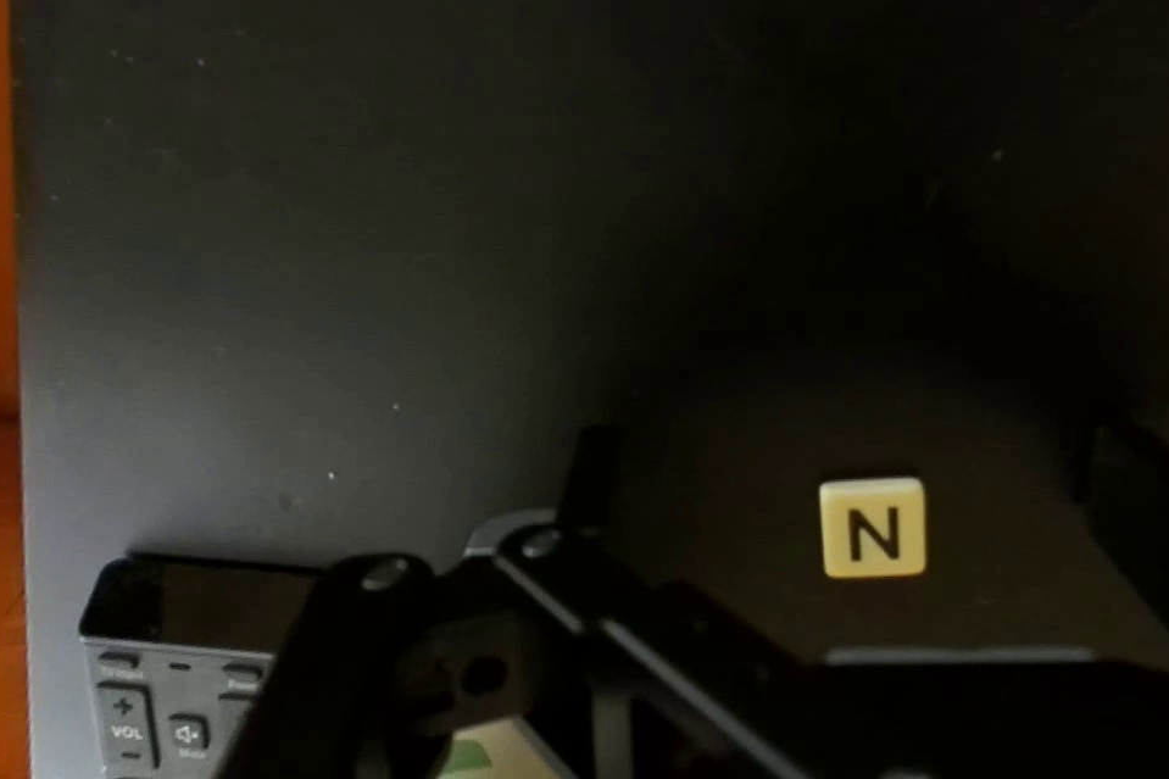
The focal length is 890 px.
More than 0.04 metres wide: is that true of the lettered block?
no
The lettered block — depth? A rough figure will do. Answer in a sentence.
The camera is separated from the lettered block by 0.17 metres.
